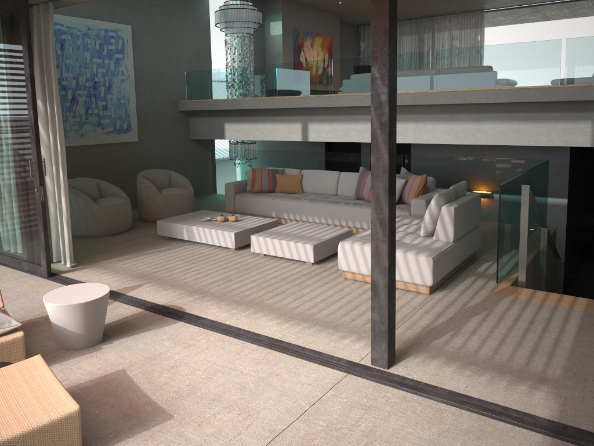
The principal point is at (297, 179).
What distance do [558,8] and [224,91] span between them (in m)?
9.78

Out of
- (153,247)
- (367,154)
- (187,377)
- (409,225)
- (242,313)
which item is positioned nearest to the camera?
(187,377)

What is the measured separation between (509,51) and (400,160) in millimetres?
2430

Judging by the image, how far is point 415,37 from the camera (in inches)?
586

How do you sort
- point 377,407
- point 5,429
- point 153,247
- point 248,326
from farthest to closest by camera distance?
point 153,247
point 248,326
point 377,407
point 5,429

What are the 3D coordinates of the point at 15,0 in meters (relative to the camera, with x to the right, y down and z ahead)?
(-2.85, -1.82, 5.20)

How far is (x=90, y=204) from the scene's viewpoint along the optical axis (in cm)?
719

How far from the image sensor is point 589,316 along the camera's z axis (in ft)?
13.8

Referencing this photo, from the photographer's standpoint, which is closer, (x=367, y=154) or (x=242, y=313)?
(x=242, y=313)

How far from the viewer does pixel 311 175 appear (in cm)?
832

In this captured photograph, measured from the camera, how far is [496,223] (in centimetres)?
761

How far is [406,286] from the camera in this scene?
4863 mm

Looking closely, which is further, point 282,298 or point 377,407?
point 282,298

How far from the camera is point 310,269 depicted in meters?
5.62

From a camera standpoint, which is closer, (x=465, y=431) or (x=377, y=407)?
(x=465, y=431)

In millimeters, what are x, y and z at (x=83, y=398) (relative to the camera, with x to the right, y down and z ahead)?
(-1328, 1354, 3185)

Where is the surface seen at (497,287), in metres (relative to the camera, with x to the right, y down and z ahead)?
(1.94, 1.03, 4.94)

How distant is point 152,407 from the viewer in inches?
121

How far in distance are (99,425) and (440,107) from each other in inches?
238

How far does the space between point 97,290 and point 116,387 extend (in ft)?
3.00

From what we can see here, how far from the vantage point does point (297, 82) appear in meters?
8.69

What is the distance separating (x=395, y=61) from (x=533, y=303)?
105 inches

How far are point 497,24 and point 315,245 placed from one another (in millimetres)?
13467
